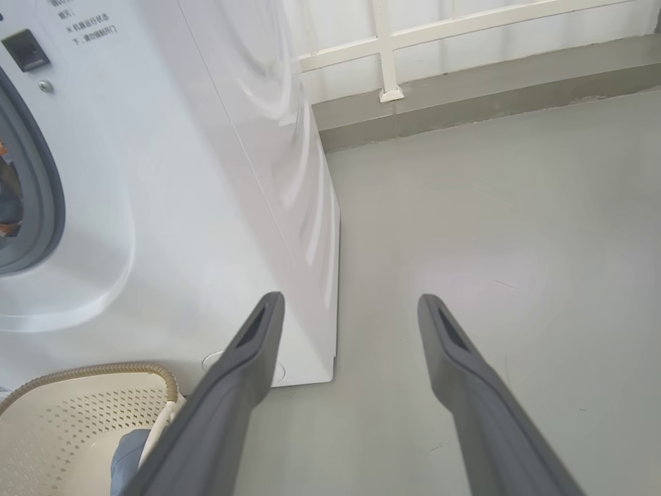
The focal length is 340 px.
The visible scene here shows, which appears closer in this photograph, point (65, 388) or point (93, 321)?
point (93, 321)

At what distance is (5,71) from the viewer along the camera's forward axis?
222 millimetres

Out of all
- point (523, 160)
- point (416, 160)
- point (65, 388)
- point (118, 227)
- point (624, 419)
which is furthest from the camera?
point (416, 160)

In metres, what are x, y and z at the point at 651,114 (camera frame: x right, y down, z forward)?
(0.766, -0.319, 0.759)

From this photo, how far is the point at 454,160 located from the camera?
83.1 centimetres

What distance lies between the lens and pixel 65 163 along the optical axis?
269 mm

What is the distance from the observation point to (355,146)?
1021 mm

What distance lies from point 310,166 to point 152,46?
0.345 metres

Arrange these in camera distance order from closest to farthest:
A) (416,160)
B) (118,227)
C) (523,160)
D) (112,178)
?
(112,178) → (118,227) → (523,160) → (416,160)

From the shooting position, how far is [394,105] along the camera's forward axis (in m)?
0.992

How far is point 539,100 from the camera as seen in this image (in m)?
0.895

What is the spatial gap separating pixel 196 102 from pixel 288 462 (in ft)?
1.363

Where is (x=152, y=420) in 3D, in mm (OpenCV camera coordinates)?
(-255, 248, 489)

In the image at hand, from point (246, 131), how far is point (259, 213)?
0.073 m

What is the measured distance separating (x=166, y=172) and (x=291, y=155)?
208 millimetres

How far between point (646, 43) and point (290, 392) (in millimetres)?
1309

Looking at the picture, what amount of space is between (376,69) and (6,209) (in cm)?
97.4

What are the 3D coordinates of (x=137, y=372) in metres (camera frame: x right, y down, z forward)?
(-0.245, 0.158, 0.435)

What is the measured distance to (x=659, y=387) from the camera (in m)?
0.366

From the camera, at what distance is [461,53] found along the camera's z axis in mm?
1054

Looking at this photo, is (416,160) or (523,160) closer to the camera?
(523,160)

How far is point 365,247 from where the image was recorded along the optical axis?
680 millimetres

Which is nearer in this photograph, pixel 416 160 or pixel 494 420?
pixel 494 420
